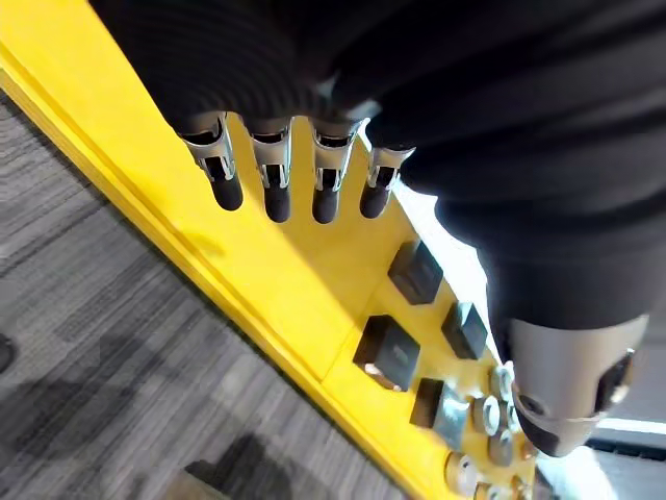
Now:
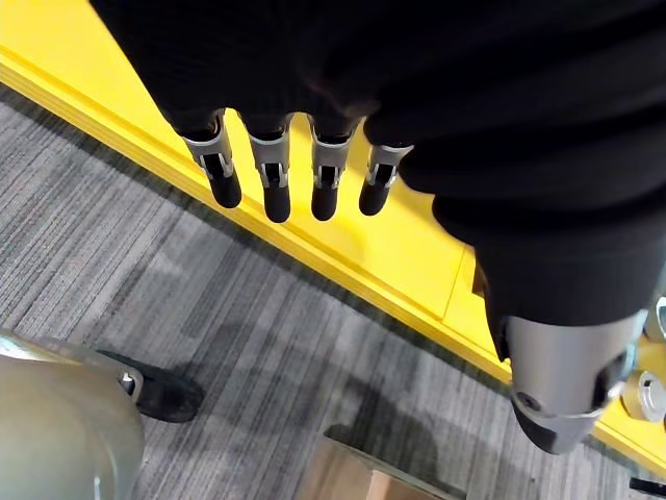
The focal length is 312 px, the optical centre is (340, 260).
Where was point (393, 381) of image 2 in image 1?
[269, 425]
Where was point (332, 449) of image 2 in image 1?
[189, 486]
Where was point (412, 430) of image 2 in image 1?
[273, 475]
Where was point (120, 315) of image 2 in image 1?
out of view
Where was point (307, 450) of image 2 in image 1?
[159, 484]
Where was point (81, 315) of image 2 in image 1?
out of view
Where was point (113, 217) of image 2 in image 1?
[17, 191]
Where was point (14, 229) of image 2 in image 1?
out of view
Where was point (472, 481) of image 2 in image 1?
out of view
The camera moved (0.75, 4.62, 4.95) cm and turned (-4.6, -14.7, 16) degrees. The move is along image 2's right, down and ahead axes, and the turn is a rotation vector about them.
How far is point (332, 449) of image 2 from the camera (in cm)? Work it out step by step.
Same point in image 1: (189, 486)
Lens distortion: small
Without the rotation = (189, 486) rotated by (4.6, 14.7, -16) degrees = (338, 457)
Disparity in y = 457 - 449 = 8 px, too small to triangulate
Estimated depth ≈ 55.7 cm
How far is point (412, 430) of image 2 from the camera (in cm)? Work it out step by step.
Same point in image 1: (273, 475)
Lens distortion: small
Without the rotation = (273, 475) rotated by (4.6, 14.7, -16) degrees = (410, 439)
Disparity in y = 439 - 430 = 9 px, too small to triangulate
Estimated depth ≈ 62.3 cm
